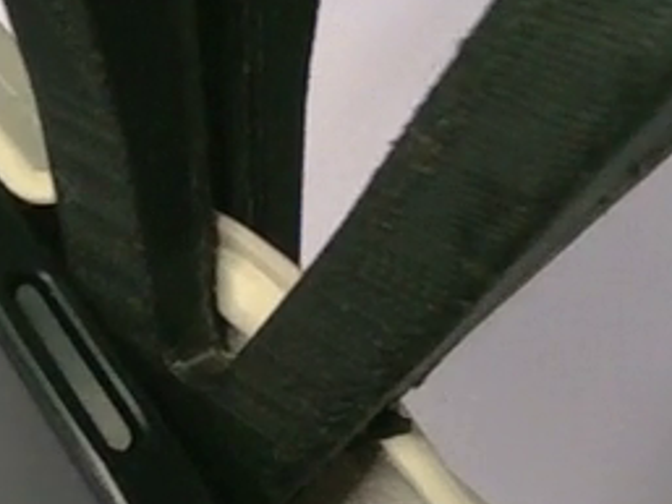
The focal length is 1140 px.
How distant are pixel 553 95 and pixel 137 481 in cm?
4.5

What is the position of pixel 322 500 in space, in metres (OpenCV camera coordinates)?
(-0.001, 0.020, 0.090)

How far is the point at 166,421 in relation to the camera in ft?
0.299

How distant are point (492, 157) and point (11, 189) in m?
0.050

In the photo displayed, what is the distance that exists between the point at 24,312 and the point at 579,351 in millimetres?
369

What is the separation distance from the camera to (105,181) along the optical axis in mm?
85

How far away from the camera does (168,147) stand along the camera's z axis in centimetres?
8.6

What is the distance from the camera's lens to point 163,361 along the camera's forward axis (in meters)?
0.089

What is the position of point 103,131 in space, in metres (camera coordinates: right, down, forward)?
(-0.017, -0.009, 0.082)

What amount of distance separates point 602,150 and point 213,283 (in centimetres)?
4.2

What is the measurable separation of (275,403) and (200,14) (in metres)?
0.034

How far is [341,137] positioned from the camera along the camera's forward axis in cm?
41.2

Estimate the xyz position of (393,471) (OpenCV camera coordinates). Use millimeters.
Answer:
(4, 17, 87)

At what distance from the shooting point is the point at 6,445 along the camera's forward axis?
100 mm

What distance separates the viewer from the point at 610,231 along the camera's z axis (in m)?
0.435

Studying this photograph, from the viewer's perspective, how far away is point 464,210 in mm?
67

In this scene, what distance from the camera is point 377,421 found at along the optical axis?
3.43 inches
